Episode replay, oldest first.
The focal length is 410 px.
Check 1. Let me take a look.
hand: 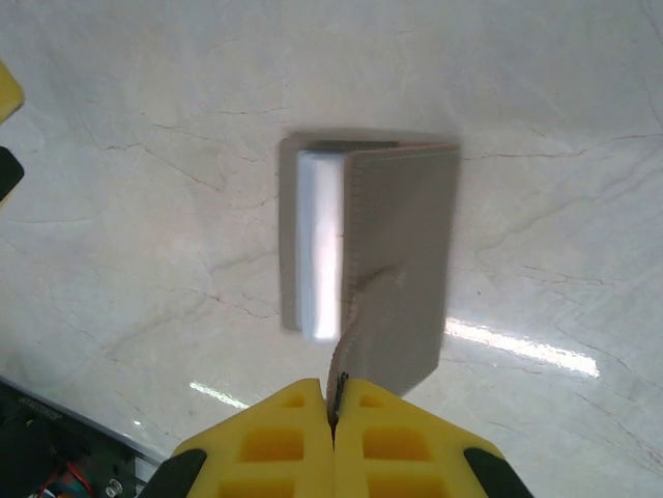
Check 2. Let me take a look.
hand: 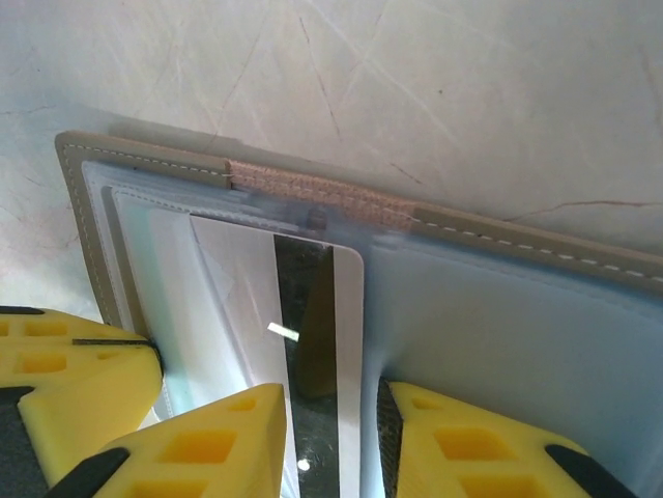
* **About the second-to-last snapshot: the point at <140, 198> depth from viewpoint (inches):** 9.9
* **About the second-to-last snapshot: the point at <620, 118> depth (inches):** 6.0
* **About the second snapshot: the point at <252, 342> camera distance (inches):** 4.3
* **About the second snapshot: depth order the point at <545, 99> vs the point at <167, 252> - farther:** point at <167, 252>
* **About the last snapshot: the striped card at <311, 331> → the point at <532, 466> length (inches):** 2.1
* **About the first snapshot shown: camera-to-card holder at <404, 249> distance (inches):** 6.6
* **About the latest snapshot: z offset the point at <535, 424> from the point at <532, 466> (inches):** 1.0
